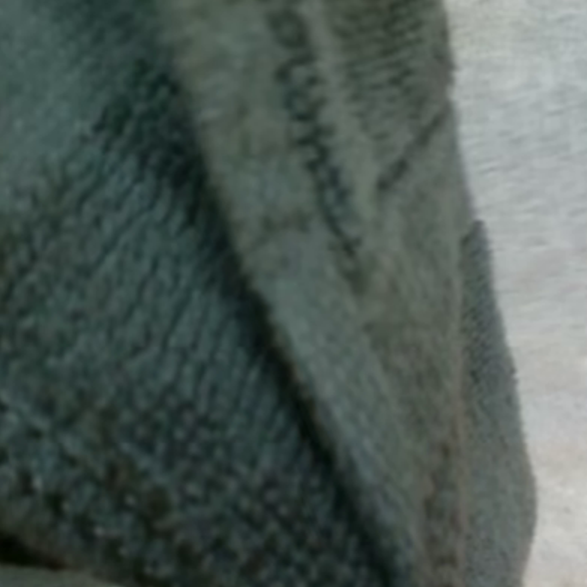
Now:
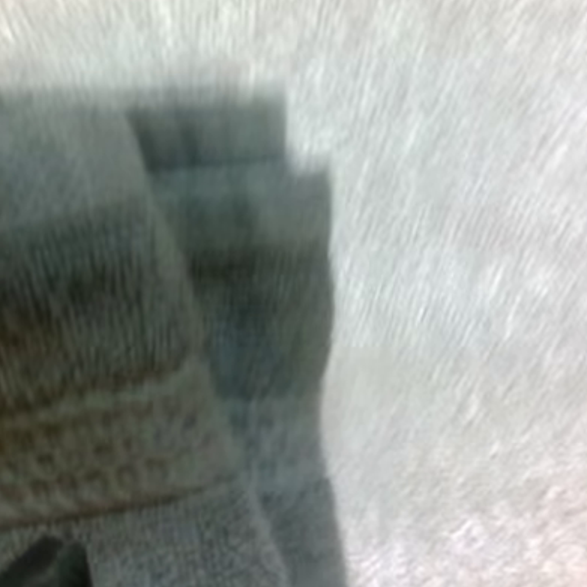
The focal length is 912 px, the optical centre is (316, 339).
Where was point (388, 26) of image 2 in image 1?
out of view
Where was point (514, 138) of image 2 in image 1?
out of view
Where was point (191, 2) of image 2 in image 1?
out of view
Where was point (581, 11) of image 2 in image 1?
out of view
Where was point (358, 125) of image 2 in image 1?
out of view
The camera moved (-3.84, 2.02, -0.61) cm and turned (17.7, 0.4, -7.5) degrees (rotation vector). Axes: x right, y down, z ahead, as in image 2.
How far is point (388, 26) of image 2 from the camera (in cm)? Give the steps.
Same point in image 1: out of view, so can't triangulate
Depth by eye ≈ 21.7 cm
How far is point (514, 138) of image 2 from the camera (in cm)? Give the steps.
Same point in image 1: out of view, so can't triangulate
Depth by eye ≈ 23.0 cm
